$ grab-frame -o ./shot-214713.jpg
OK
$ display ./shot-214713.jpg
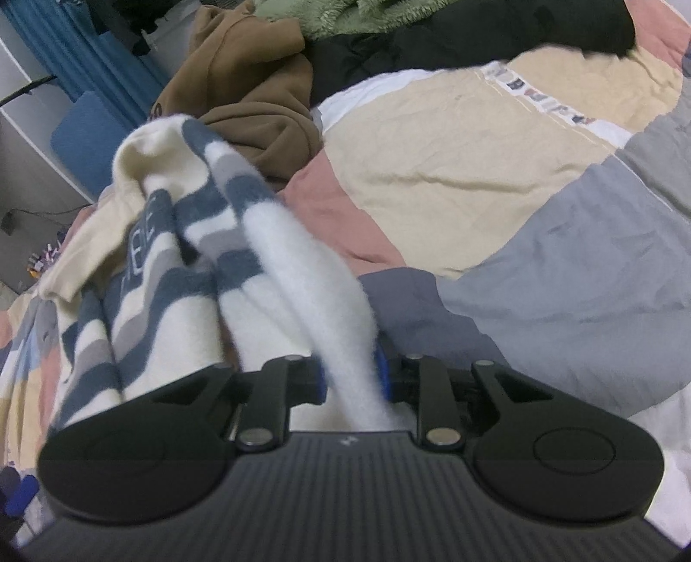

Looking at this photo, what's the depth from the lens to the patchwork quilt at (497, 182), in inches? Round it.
8 inches

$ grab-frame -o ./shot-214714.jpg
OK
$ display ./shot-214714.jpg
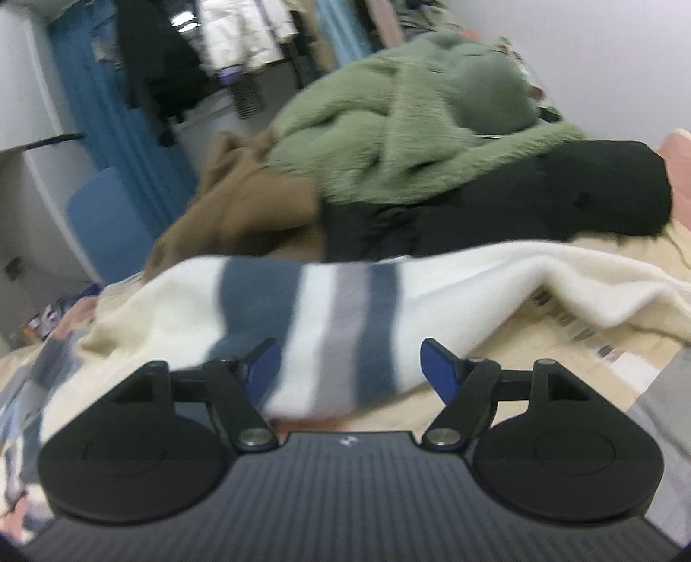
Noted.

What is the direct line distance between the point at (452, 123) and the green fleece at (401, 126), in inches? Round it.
3 inches

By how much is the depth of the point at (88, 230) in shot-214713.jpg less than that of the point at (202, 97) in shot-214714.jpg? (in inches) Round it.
41 inches

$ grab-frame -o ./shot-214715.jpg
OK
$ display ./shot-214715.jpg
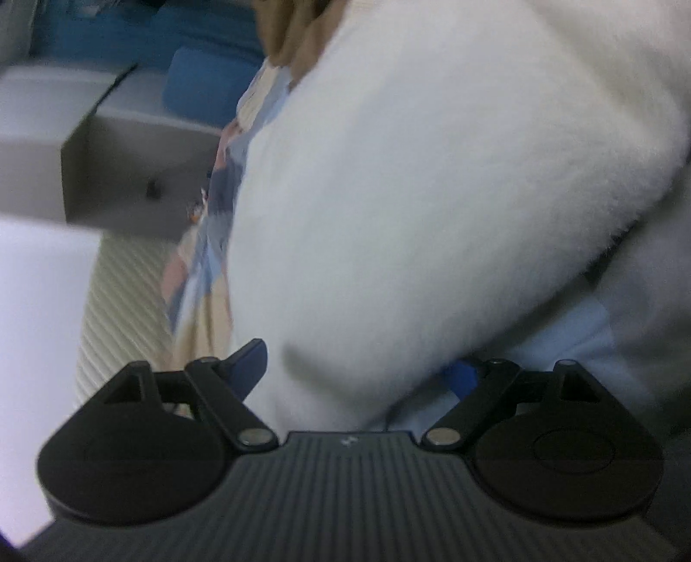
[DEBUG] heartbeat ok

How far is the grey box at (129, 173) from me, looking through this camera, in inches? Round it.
62 inches

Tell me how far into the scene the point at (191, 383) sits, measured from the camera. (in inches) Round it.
3 inches

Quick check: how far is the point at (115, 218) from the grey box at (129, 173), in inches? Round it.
12 inches

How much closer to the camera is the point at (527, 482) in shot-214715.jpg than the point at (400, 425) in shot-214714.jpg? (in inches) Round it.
7 inches

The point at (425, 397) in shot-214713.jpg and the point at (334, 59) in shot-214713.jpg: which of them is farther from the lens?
the point at (334, 59) in shot-214713.jpg

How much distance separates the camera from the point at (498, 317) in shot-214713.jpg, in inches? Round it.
6 inches

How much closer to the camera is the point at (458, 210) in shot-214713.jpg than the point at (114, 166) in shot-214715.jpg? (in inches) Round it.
51 inches

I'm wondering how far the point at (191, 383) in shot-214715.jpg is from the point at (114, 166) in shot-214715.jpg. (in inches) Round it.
83 inches

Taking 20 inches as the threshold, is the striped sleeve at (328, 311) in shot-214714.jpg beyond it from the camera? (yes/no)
no

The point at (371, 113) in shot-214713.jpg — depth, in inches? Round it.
12 inches

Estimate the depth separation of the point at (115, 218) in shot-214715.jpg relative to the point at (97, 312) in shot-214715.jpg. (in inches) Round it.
15 inches

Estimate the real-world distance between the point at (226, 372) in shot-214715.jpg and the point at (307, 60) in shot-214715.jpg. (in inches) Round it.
15 inches

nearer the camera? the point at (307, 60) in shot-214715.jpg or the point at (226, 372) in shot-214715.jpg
the point at (226, 372) in shot-214715.jpg

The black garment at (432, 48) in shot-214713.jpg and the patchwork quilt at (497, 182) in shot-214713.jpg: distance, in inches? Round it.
9 inches

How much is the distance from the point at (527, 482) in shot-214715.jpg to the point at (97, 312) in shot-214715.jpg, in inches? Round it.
63 inches

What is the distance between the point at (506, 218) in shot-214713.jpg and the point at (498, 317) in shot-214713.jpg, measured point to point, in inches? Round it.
3 inches

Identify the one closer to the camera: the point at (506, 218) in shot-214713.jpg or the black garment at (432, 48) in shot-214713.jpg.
the point at (506, 218) in shot-214713.jpg

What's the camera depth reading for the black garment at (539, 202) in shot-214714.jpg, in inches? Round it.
11 inches

